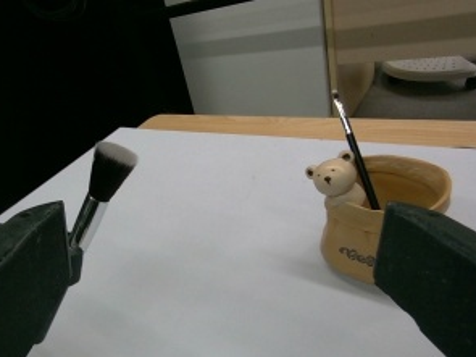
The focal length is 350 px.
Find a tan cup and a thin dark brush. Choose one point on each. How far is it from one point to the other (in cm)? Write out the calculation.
Tan cup: at (410, 181), depth ≈ 25.9 cm
Thin dark brush: at (115, 160), depth ≈ 18.9 cm
Offset across the image ≈ 20.5 cm
Depth offset = 25.9 - 18.9 = 7.0 cm
Distance = √(offset across the image² + depth offset²) = √(20.5² + 7.0²) = 21.7 cm
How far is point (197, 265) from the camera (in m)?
0.339
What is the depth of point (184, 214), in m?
0.412
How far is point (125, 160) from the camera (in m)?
0.191
